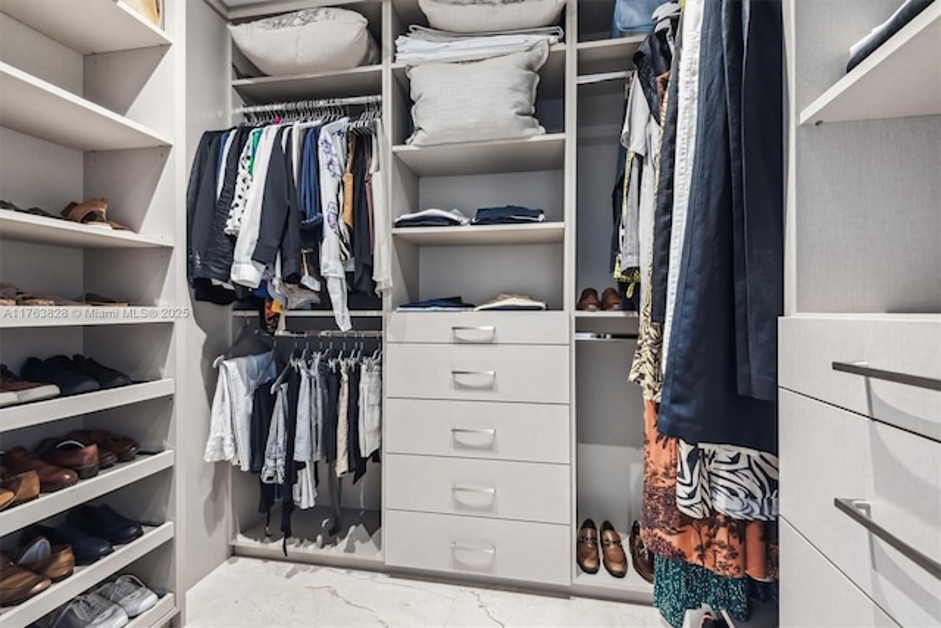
How far does the camera sit from the shoe pair on shelf seen at (x=74, y=374)?
[A] 5.6 feet [B] 1.2 feet [C] 0.6 feet [D] 2.6 feet

A

Which one is less deep in the scene, the metal hanging rod seen at (x=308, y=105) or the sandal seen at (x=91, y=213)?
[A] the metal hanging rod [B] the sandal

B

quick q: the white pillow seen at (x=306, y=41) under 4.9 feet from the cam?
[A] Yes [B] No

B

Where along the depth axis is the brown dress shoe seen at (x=108, y=444), counting from the camera?
[A] 9.1 feet [B] 20.1 feet [C] 6.1 feet [D] 13.5 feet

C

How far away from the viewer does pixel (x=552, y=103) sit?
[A] 4.1 feet [B] 2.0 feet [C] 17.4 feet [D] 8.5 feet

D

Kindly provide the distance between the brown dress shoe seen at (x=108, y=444) and the shoe pair on shelf seen at (x=74, y=374).
[A] 1.0 feet [B] 1.8 feet

A

